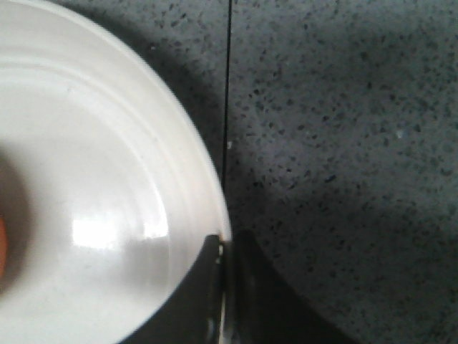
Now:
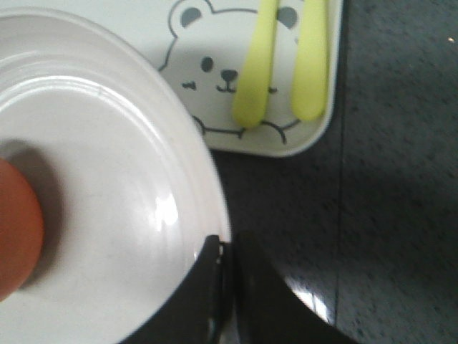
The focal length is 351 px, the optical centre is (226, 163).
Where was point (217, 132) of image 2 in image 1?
out of view
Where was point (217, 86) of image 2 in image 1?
out of view
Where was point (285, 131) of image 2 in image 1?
out of view
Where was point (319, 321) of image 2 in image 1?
on the gripper
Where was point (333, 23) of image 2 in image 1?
out of view
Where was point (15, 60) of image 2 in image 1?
out of view
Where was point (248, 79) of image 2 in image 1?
out of view
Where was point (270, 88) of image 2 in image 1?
out of view
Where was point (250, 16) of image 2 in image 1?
out of view
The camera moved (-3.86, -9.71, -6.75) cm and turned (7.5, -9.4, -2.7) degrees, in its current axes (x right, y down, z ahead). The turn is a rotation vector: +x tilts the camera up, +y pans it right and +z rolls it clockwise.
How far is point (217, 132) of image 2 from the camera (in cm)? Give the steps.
Match in image 1: out of view, so can't triangulate
Depth ≈ 24.2 cm
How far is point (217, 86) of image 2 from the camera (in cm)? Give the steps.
Match in image 1: out of view, so can't triangulate
Depth ≈ 24.9 cm
